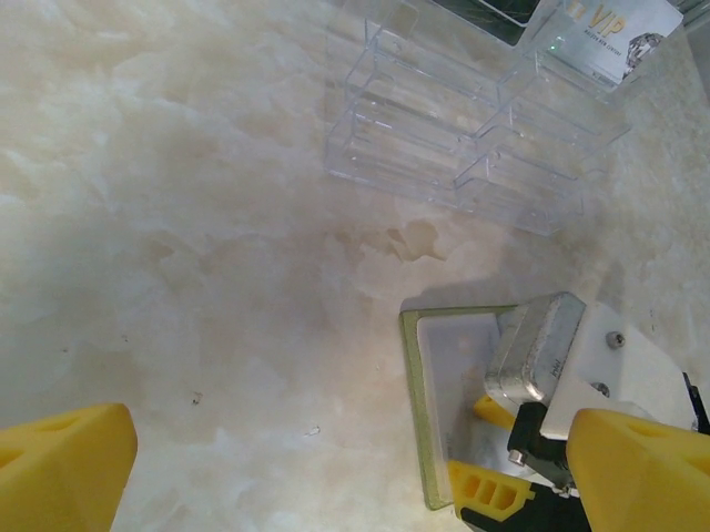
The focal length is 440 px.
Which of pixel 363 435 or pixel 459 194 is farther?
pixel 459 194

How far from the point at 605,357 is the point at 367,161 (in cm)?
17.4

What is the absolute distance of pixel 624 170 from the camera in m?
0.438

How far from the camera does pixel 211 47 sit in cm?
23.2

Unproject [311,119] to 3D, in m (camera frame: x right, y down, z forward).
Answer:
(-0.021, -0.088, 0.254)

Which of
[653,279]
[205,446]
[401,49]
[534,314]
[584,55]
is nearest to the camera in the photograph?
[534,314]

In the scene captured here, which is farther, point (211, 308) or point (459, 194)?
point (459, 194)

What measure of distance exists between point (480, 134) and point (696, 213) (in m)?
0.351

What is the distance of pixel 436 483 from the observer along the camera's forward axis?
0.748 feet

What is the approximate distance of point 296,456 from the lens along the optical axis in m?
0.199

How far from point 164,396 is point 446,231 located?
0.193 m

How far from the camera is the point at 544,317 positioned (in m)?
0.150

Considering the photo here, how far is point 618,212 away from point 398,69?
0.260m

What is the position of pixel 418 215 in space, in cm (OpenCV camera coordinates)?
(4.5, -3.4, 27.7)

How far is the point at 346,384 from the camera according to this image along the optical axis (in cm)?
22.2

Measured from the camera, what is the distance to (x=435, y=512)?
8.98 inches

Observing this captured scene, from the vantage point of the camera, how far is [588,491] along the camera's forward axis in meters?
0.087
